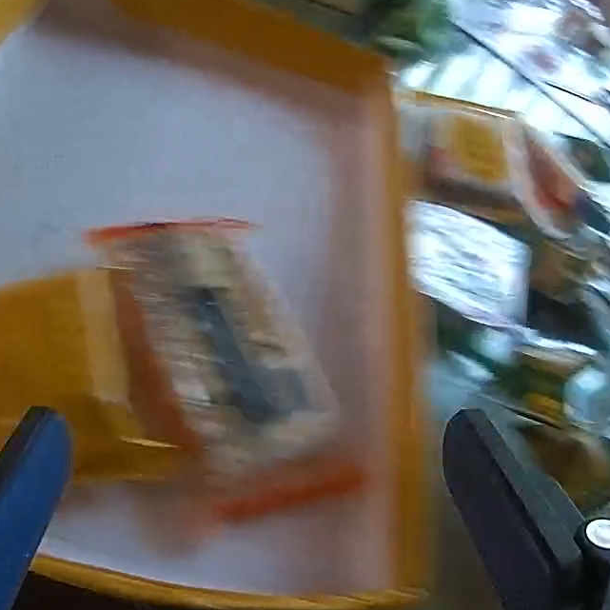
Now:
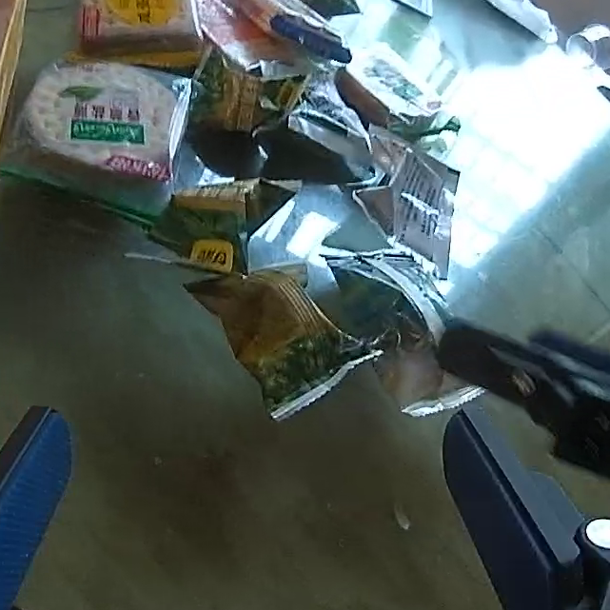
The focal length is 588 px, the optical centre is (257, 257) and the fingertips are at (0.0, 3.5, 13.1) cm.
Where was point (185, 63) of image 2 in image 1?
[509, 222]
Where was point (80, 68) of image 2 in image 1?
[432, 208]
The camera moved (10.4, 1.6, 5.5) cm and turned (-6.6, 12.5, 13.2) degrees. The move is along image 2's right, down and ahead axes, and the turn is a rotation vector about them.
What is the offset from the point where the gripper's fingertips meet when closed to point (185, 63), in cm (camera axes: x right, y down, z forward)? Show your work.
In image 1: (509, 222)
Lens distortion: too large to triangulate
Depth ≈ 30.3 cm
Right of the camera ≈ -3.9 cm
Down from the camera ≈ -10.4 cm
From the fingertips = (right, down, depth) − fingertips = (-3.9, -10.4, 30.3) − (0.0, 3.5, 13.1) = (-3.9, -13.9, 17.2) cm
If I closed now, would that point be between the fingertips? no
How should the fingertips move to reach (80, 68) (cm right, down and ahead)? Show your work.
In image 1: (432, 208)
Lens distortion: too large to triangulate
Depth ≈ 26.7 cm
Right of the camera ≈ -8.6 cm
Down from the camera ≈ -9.2 cm
From the fingertips = (right, down, depth) − fingertips = (-8.6, -9.2, 26.7) − (0.0, 3.5, 13.1) = (-8.6, -12.7, 13.6) cm
If I closed now, would that point be between the fingertips? no
